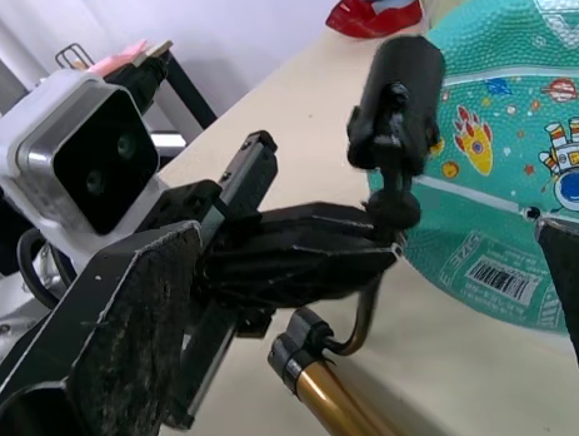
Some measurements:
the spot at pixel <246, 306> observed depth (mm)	193
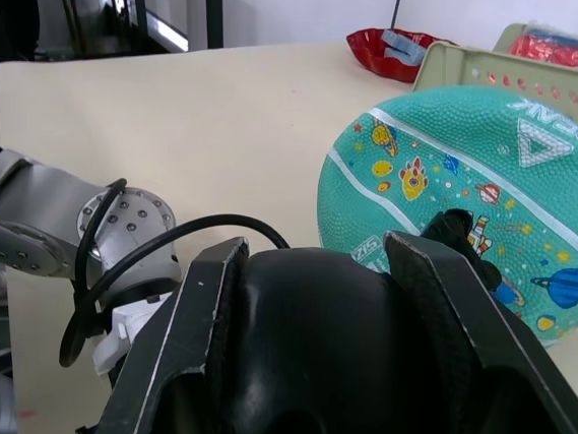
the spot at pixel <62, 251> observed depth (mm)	221
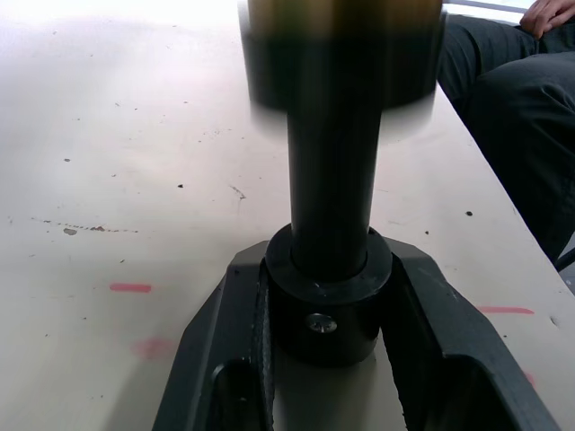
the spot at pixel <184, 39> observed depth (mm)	232
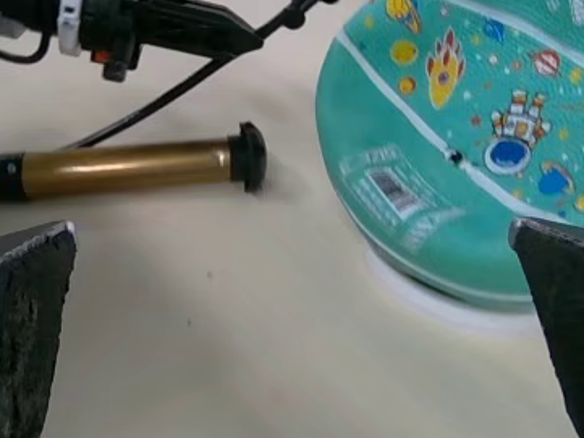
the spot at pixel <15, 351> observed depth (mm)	73
